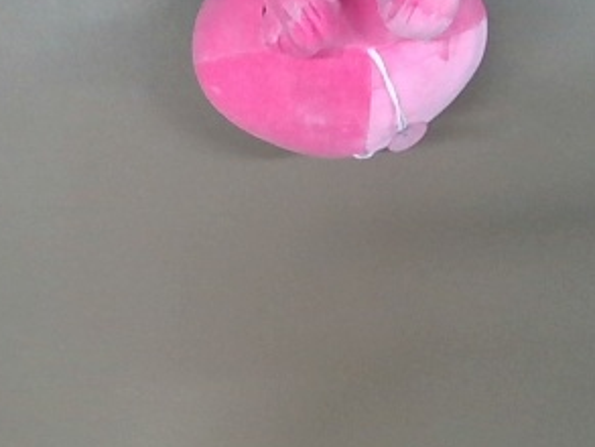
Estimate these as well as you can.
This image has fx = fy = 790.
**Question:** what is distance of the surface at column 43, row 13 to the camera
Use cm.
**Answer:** 58.4 cm

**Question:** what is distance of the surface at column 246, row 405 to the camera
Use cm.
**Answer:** 67.4 cm

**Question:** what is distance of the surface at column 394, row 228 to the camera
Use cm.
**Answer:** 63.9 cm

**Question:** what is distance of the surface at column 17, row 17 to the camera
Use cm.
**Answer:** 58.4 cm

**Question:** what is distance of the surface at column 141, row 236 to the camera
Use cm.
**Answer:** 63.2 cm

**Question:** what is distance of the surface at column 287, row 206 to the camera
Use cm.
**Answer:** 63.1 cm

